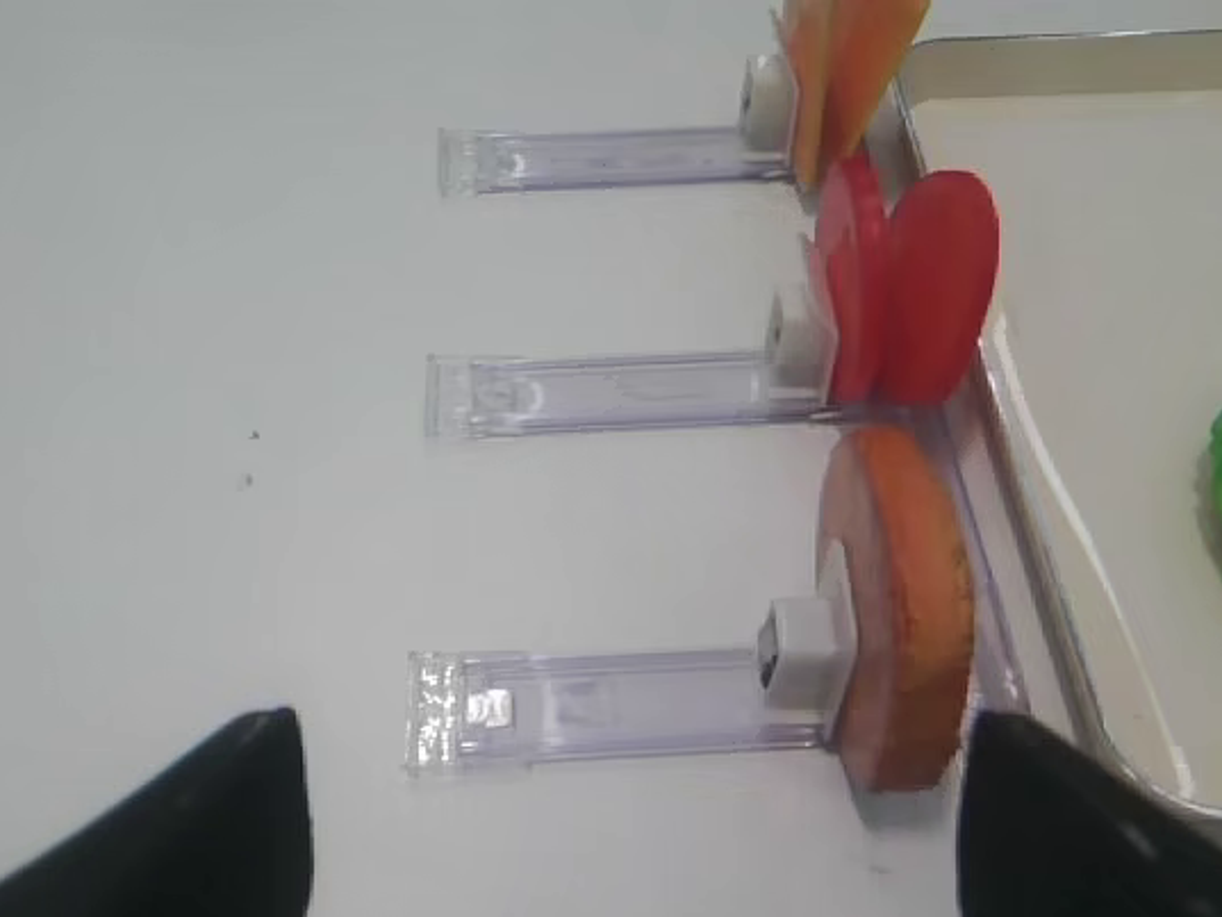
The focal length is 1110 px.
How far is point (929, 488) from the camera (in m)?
0.270
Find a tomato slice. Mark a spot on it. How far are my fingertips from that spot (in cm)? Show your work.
Where the fingertips would meet: at (635, 752), depth ≈ 12.1 cm
Tomato slice: at (945, 221), depth ≈ 36.0 cm
Ahead = object depth - fingertip depth = 36.0 - 12.1 = 23.9 cm
Right of the fingertips ≈ 10.1 cm
Down from the fingertips ≈ -11.6 cm
Total distance = √(ahead² + right² + down²) = √(23.9² + 10.1² + (-11.6)²) = 28.4 cm
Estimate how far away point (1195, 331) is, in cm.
43.0
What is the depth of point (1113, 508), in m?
0.385
